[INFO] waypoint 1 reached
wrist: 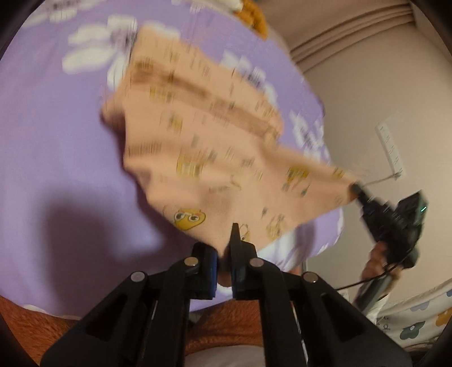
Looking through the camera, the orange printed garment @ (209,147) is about 200 mm away.
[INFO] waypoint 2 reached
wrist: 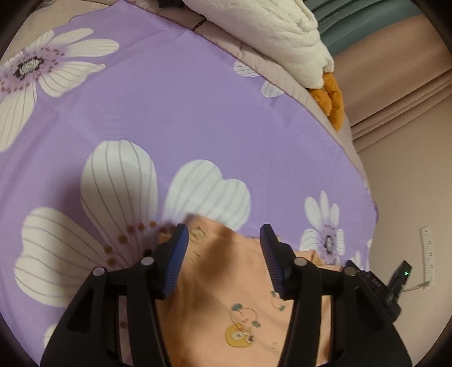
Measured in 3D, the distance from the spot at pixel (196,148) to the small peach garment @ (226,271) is 126 mm.
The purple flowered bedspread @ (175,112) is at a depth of 179 mm.
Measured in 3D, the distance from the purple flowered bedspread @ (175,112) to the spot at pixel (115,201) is 119 mm.
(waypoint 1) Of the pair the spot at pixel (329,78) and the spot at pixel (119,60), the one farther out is the spot at pixel (329,78).
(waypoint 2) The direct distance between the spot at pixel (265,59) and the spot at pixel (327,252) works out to 433 mm.
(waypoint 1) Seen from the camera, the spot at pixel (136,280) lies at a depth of 61 mm.
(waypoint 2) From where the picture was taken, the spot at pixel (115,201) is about 111 mm away.
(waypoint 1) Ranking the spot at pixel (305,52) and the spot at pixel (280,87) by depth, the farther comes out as the spot at pixel (305,52).
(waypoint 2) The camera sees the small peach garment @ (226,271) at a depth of 145 mm.
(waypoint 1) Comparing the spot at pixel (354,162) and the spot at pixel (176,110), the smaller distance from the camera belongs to the spot at pixel (176,110).
